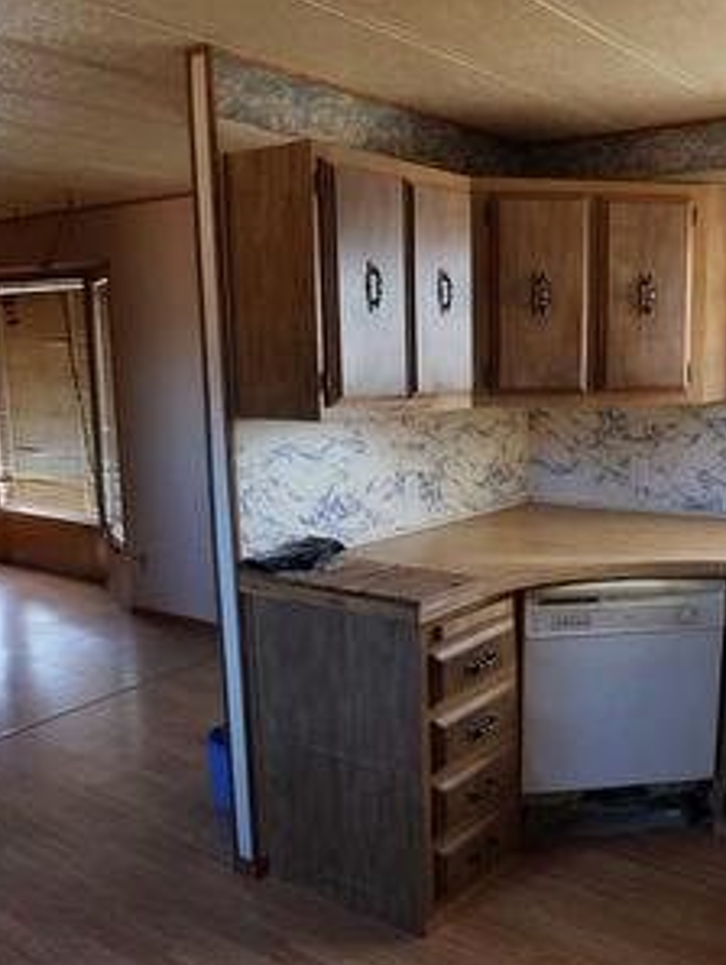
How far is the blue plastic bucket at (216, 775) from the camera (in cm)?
292.8
